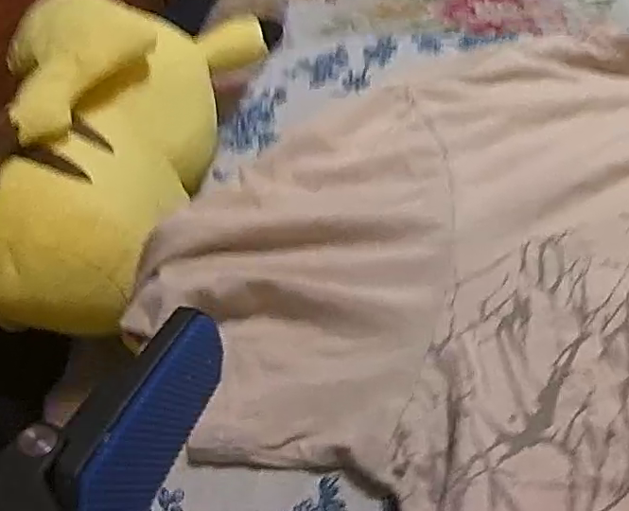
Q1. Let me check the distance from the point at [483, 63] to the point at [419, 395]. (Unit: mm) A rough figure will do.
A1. 230 millimetres

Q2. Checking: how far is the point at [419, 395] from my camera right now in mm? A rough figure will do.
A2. 199 millimetres

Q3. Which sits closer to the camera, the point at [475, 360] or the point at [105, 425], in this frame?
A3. the point at [105, 425]

